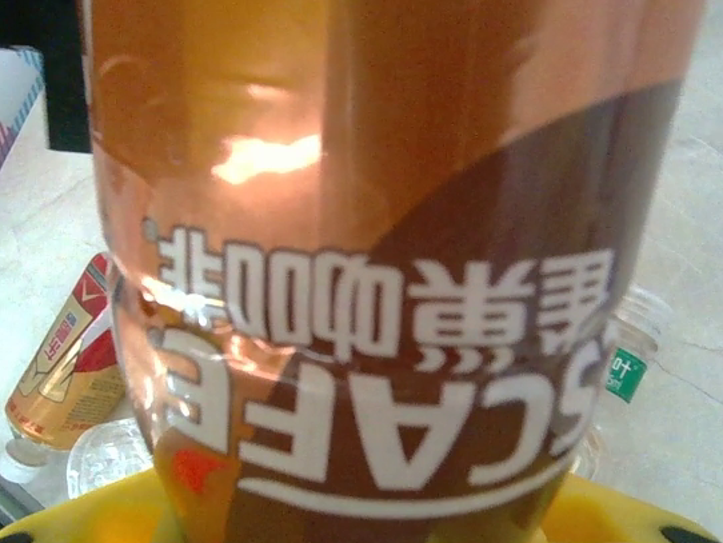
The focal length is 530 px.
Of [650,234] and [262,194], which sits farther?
[650,234]

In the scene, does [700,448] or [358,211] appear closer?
[358,211]

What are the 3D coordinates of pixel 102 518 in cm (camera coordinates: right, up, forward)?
(-3.4, -3.2, 6.6)

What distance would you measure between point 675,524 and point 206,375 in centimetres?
5.9

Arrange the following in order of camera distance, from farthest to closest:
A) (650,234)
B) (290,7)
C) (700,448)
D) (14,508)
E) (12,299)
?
(12,299)
(14,508)
(650,234)
(700,448)
(290,7)

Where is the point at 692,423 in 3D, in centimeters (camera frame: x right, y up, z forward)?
(15.3, -7.0, 24.8)

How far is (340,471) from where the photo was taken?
0.165 ft

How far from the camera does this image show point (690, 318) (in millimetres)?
263

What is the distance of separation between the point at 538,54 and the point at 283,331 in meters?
0.033

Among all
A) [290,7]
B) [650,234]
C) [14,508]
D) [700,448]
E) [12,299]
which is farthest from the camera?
[12,299]

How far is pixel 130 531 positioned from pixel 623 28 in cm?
8.1

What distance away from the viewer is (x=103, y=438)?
316mm

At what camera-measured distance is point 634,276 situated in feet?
0.918

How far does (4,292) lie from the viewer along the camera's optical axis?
20.50 inches

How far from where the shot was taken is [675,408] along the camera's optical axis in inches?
9.95

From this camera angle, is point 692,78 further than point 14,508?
No

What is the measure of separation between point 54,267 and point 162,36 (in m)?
0.533

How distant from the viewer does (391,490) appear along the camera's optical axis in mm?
50

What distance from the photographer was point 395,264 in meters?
0.048

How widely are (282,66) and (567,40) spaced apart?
0.024m

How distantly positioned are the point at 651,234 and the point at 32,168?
614 millimetres

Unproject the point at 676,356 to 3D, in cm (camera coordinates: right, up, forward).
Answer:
(15.2, -4.1, 26.0)

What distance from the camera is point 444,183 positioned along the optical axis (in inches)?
1.83
